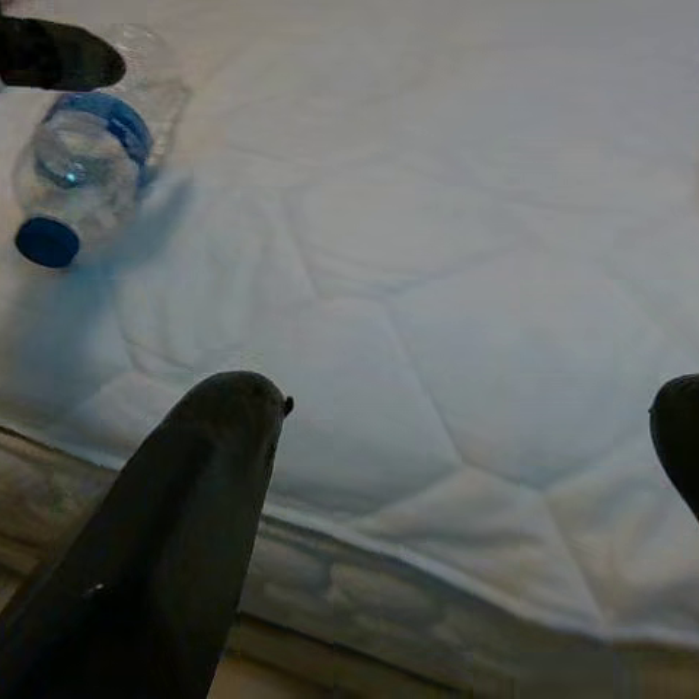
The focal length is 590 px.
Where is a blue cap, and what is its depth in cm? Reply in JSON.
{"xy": [47, 239], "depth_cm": 32.2}
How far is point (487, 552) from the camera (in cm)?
24.9
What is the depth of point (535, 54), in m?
0.430
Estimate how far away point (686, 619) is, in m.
0.227
